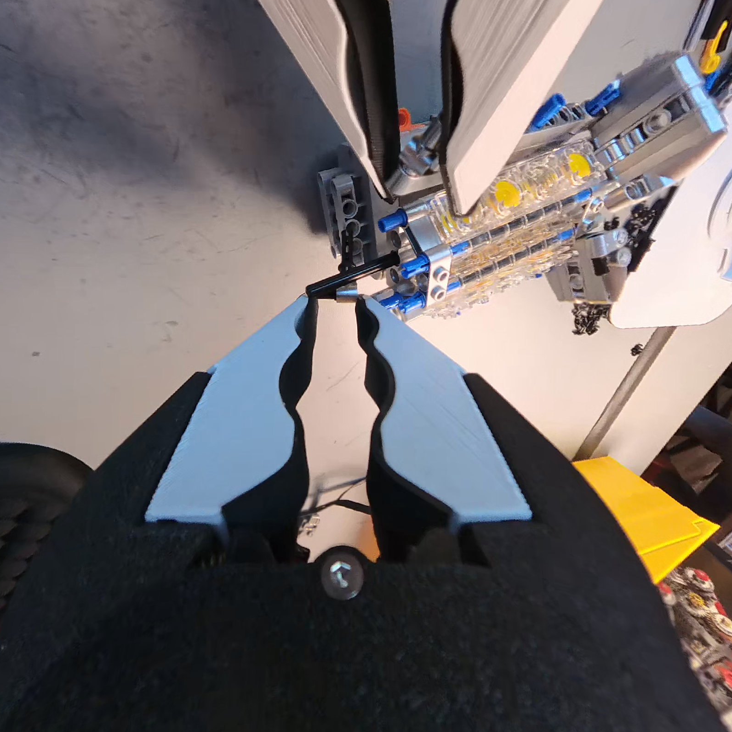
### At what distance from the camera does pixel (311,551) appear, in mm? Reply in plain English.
The camera is separated from pixel (311,551) by 342 mm.

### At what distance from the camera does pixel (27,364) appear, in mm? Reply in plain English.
The camera is separated from pixel (27,364) by 157 mm.

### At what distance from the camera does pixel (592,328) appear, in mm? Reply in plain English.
The camera is separated from pixel (592,328) by 304 mm.

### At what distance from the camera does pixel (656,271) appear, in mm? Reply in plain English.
The camera is separated from pixel (656,271) by 289 mm.

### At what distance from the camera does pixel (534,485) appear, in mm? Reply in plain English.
The camera is separated from pixel (534,485) by 73 mm.

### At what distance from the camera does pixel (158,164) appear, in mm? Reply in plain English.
The camera is separated from pixel (158,164) by 134 mm.

